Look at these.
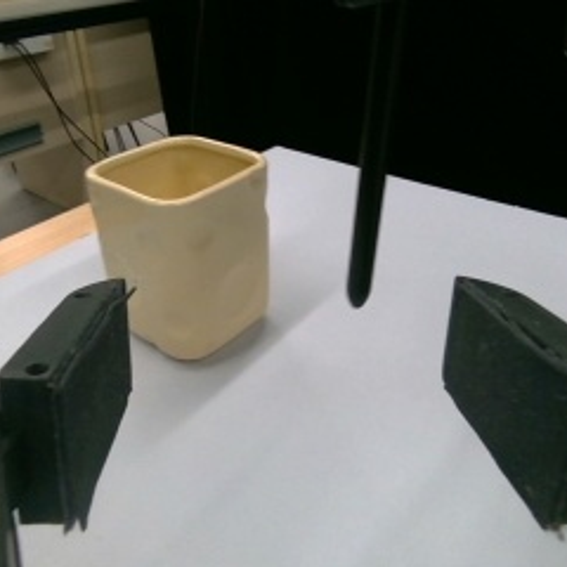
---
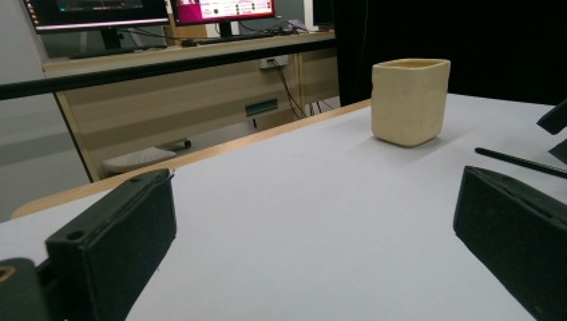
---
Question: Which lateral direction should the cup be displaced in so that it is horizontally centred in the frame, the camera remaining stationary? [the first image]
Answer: right

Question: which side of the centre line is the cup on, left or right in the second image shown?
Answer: right

